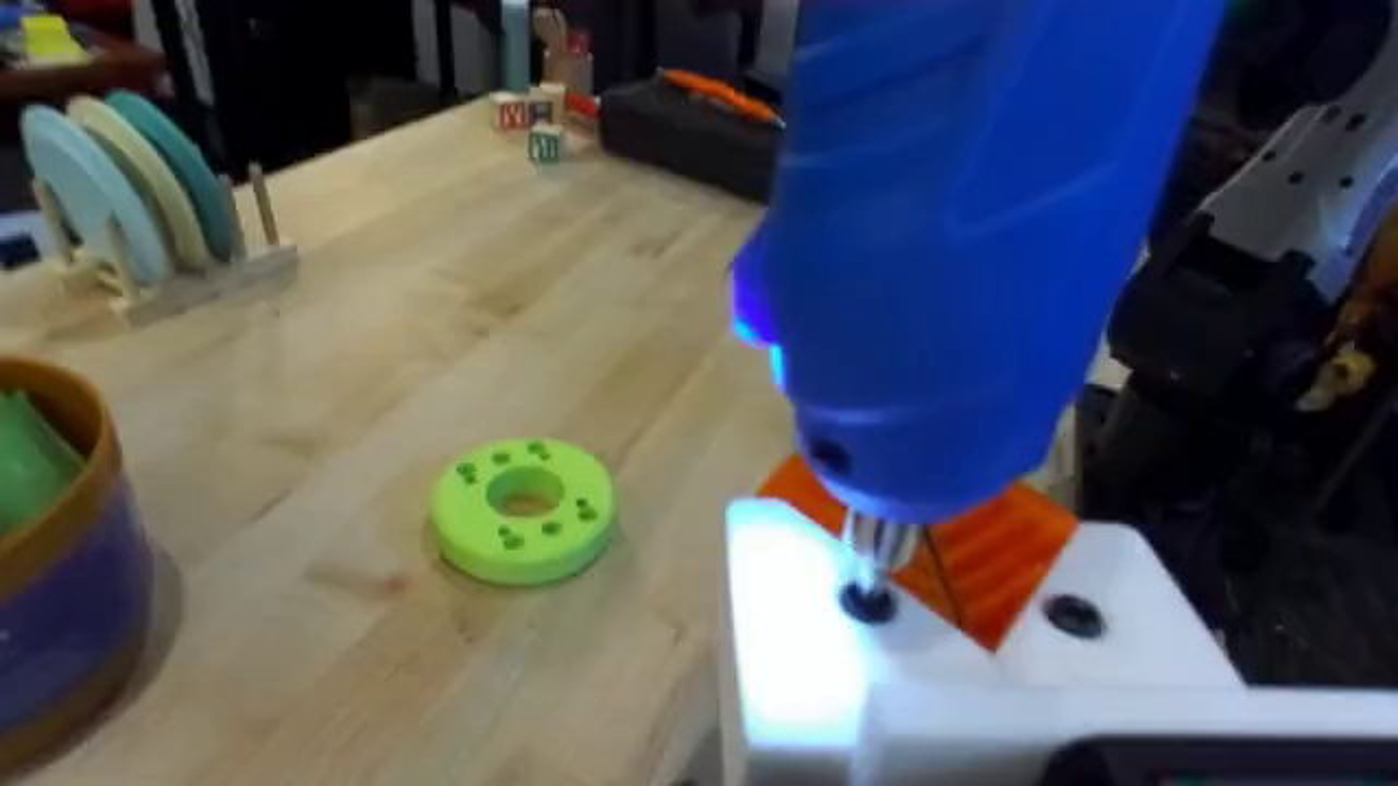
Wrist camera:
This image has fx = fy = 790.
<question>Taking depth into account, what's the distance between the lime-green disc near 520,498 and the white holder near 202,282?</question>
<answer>The distance is about 11.8 in.</answer>
